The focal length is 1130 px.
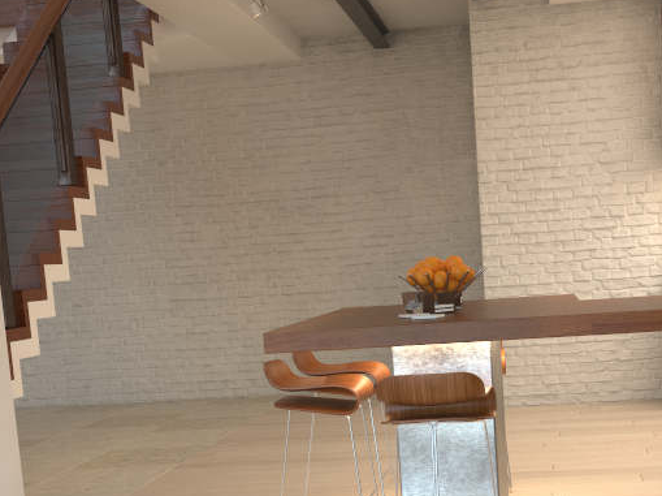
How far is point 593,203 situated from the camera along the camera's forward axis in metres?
8.13

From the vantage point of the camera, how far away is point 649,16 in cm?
806

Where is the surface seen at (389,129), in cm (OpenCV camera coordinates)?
(51, -99, 995)

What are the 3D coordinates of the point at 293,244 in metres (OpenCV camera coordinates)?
(-0.33, -0.02, 10.10)

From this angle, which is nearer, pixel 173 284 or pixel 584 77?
pixel 584 77

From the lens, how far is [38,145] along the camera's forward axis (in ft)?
21.4

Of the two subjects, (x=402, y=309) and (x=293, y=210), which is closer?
(x=402, y=309)

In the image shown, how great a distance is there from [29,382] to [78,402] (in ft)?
1.65

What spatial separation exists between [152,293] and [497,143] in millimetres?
3657

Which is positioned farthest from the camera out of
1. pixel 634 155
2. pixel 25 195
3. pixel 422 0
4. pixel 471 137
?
pixel 471 137

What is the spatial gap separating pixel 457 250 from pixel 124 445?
353cm

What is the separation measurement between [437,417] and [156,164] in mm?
6953

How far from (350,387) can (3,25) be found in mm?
4980

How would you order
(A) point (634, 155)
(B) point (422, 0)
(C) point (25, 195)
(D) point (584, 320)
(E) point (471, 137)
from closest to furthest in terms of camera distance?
(D) point (584, 320) < (C) point (25, 195) < (A) point (634, 155) < (B) point (422, 0) < (E) point (471, 137)

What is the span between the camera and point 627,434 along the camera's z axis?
667 cm

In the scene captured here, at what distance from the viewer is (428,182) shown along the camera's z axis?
32.4ft

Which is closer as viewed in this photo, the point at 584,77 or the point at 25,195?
the point at 25,195

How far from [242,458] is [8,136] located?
2.26m

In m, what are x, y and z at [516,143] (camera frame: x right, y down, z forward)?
(1.33, -0.73, 8.22)

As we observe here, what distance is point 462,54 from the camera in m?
9.84

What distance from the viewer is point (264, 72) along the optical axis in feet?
33.3

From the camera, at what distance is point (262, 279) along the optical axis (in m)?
10.1

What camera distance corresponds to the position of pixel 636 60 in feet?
26.5
